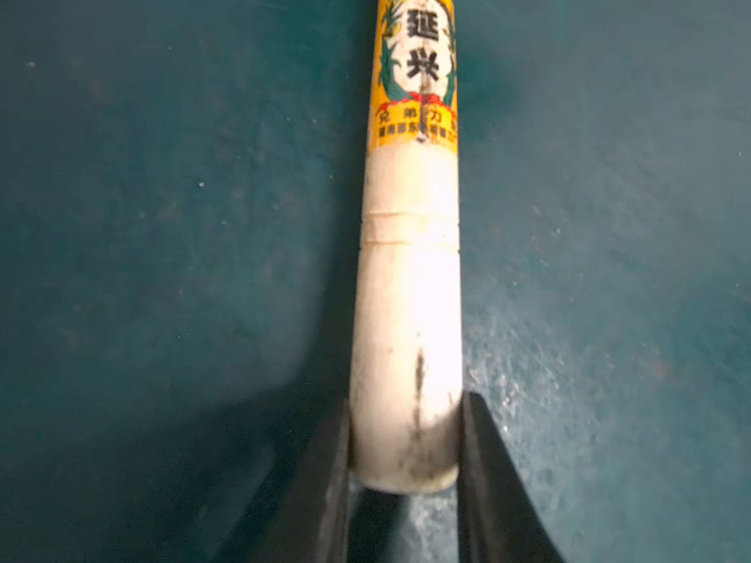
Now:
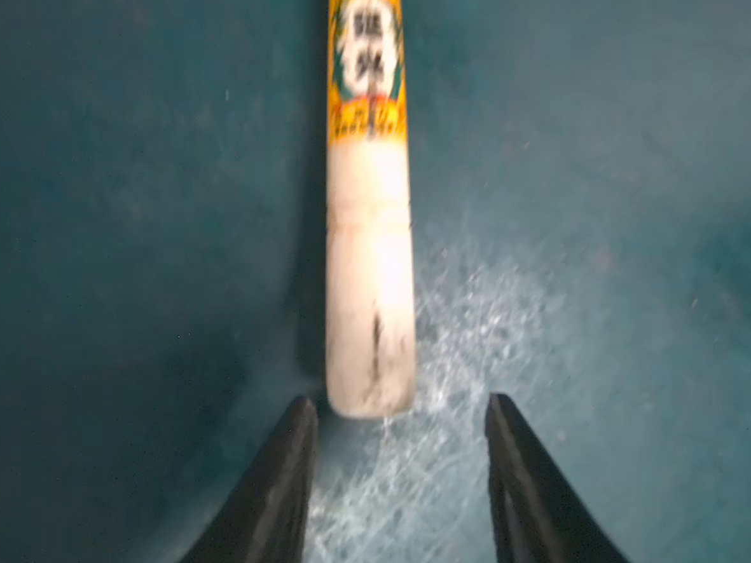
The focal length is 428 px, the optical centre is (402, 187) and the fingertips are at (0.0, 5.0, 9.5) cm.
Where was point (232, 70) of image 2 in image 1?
[209, 154]
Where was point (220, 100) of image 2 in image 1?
[193, 189]
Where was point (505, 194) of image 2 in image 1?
[539, 291]
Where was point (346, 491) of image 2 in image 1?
out of view
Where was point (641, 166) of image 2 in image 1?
[683, 250]
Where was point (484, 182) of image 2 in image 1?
[513, 279]
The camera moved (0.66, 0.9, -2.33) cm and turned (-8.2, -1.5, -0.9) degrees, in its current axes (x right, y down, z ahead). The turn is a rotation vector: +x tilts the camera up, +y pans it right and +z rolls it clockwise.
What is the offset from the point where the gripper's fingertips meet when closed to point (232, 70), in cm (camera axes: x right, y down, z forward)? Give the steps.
Match in image 1: (209, 154)
Lens distortion: small, but non-square pixels can throw off triangulation
Depth by eye ≈ 12.4 cm
Right of the camera ≈ -4.9 cm
Down from the camera ≈ -3.2 cm
From the fingertips = (right, down, depth) − fingertips = (-4.9, -3.2, 12.4) − (0.0, 5.0, 9.5) = (-4.9, -8.2, 2.9) cm
Would the fingertips close on that exact spot? no
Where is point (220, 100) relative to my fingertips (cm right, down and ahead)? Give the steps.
Match in image 1: (193, 189)
Lens distortion: small, but non-square pixels can throw off triangulation
Depth by eye ≈ 12.1 cm
Right of the camera ≈ -5.1 cm
Down from the camera ≈ -2.3 cm
From the fingertips = (right, down, depth) − fingertips = (-5.1, -2.3, 12.1) − (0.0, 5.0, 9.5) = (-5.1, -7.3, 2.6) cm
Would the fingertips close on that exact spot? no
